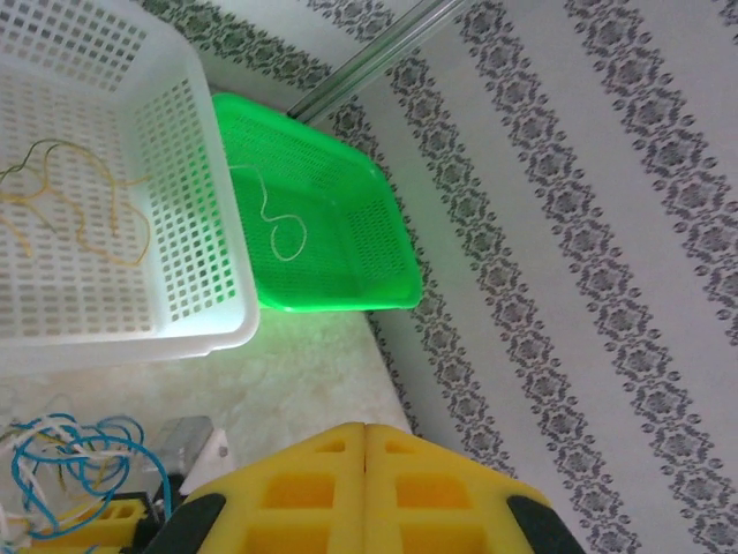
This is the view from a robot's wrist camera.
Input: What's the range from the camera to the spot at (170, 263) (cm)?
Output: Its depth is about 45.2 cm.
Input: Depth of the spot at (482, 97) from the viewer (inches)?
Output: The spot at (482, 97) sits about 27.0 in away.
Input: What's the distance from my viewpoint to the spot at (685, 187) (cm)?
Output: 56.4 cm from the camera.
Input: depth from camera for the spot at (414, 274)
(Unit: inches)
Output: It's 28.4 in away.
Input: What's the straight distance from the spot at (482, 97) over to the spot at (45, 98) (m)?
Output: ~0.561 m
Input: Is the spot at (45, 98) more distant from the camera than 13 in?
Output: yes
